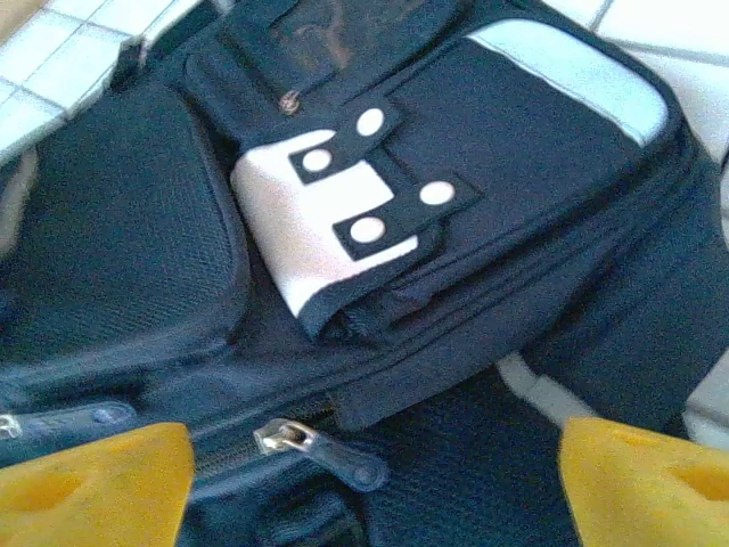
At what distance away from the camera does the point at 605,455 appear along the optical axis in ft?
0.251

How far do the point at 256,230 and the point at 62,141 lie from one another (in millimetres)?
181

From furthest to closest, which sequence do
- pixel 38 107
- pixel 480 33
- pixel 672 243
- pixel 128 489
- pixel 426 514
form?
pixel 38 107, pixel 480 33, pixel 672 243, pixel 426 514, pixel 128 489

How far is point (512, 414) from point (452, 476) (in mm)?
32

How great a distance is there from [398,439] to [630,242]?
12.1 centimetres

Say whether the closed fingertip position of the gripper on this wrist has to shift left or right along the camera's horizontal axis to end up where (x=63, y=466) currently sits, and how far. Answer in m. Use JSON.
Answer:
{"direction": "left", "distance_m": 0.050}

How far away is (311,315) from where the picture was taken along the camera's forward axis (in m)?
0.168

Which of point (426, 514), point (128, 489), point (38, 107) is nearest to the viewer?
point (128, 489)

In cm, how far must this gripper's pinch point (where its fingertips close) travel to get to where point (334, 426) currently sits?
7.1

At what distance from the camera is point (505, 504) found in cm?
15.1

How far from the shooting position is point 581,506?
86 mm

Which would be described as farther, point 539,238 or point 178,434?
point 539,238

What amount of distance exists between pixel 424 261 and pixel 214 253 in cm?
8.1

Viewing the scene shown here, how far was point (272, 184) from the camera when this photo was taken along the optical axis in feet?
0.718

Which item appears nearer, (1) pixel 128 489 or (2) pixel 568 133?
(1) pixel 128 489

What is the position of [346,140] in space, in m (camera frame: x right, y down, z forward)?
(-0.009, -0.069, 0.226)

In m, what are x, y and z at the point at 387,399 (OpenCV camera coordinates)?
(0.009, 0.043, 0.161)

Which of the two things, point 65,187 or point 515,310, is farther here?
point 65,187

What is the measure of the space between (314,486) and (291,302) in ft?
0.224

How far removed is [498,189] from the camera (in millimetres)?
189

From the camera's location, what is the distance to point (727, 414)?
0.188 meters

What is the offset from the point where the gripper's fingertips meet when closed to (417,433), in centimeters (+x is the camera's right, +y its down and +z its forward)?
(1.7, 2.2, 7.0)

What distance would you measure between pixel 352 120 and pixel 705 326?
17.9cm

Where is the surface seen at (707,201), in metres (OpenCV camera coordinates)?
(0.142, -0.032, 0.184)

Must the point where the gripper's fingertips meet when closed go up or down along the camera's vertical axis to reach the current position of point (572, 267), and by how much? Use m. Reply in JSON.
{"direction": "up", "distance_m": 0.039}

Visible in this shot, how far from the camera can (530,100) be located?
208 mm

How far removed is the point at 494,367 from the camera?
178mm
